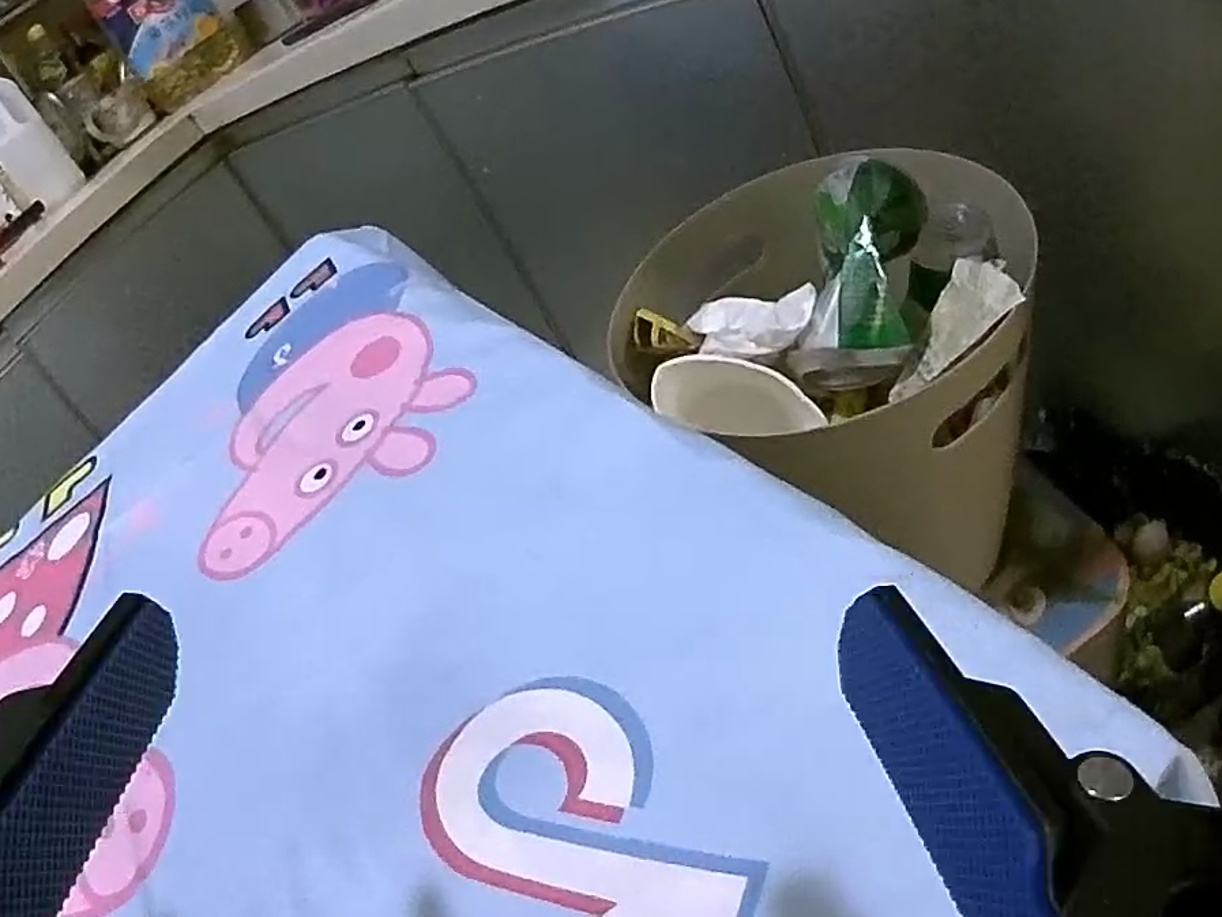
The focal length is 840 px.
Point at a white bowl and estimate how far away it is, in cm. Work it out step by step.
Position in the image: (729, 397)
Edges: (651, 389), (814, 404)
Span in the image = √((814 - 651)² + (404 - 389)²) = 164 px
Physical span ≈ 7.1 cm
Depth = focal length · physical span / span in the image = 840 · 7.1 / 164 = 36.4 cm
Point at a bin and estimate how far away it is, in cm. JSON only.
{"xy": [925, 489], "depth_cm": 32.1}
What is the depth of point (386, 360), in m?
0.442
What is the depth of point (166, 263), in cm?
99.1
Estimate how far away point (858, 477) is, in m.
0.310
